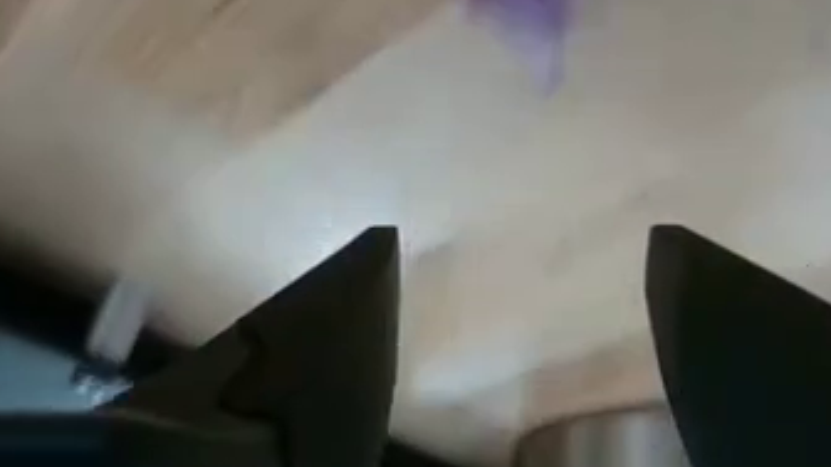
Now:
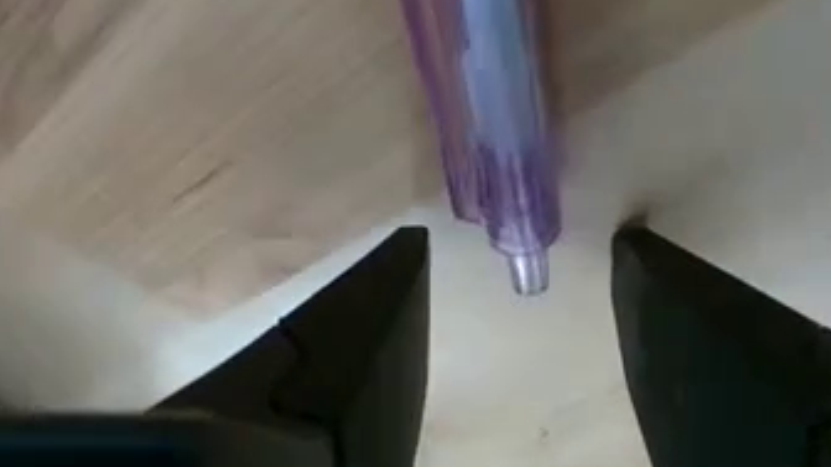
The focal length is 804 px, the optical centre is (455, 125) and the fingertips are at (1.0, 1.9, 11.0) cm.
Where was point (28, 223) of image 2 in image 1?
[69, 52]
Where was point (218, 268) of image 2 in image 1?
[255, 88]
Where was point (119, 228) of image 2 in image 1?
[157, 51]
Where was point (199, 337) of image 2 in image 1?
[239, 165]
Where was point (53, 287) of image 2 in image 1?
[97, 112]
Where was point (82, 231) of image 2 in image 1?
[121, 56]
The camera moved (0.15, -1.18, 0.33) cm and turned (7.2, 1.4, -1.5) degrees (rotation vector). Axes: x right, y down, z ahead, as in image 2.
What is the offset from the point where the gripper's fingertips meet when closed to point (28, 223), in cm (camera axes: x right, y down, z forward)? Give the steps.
Match in image 1: (69, 52)
Lens distortion: small
Without the rotation = (69, 52) rotated by (-7.2, -1.4, 1.5) degrees = (47, 143)
Shift in y = 143 - 223 = -80 px
Pixels from centre = 143 - 125 = 18 px
Depth = (focal length * move down - pixels from centre * move ahead) / shift = (804 * (-1.18) - 18 * 0.33) / (-80) = (-948.72 - 5.94) / (-80) = -954.66 / (-80) = 11.9 cm
Right of the camera = (x - centre x) * depth / focal length = (28 - 455) * 11.9 / 804 = -6.3 cm
Down from the camera = (y - centre y) * depth / focal length = (223 - 125) * 11.9 / 804 = 1.5 cm
Offset = (right, down, depth) - fingertips = (-6.3, 1.5, 11.9) - (1.0, 1.9, 11.0) = (-7.3, -0.4, 0.9) cm
Between the fingers? no
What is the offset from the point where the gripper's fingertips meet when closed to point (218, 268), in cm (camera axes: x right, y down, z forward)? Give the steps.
Match in image 1: (255, 88)
Lens distortion: small
Without the rotation = (255, 88) rotated by (-7.2, -1.4, 1.5) degrees = (233, 184)
Shift in y = 184 - 268 = -84 px
Pixels from centre = 184 - 125 = 59 px
Depth = (focal length * move down - pixels from centre * move ahead) / shift = (804 * (-1.18) - 59 * 0.33) / (-84) = (-948.72 - 19.47) / (-84) = -968.19 / (-84) = 11.5 cm
Right of the camera = (x - centre x) * depth / focal length = (218 - 455) * 11.5 / 804 = -3.4 cm
Down from the camera = (y - centre y) * depth / focal length = (268 - 125) * 11.5 / 804 = 2.0 cm
Offset = (right, down, depth) - fingertips = (-3.4, 2.0, 11.5) - (1.0, 1.9, 11.0) = (-4.4, 0.1, 0.5) cm
Between the fingers? maybe
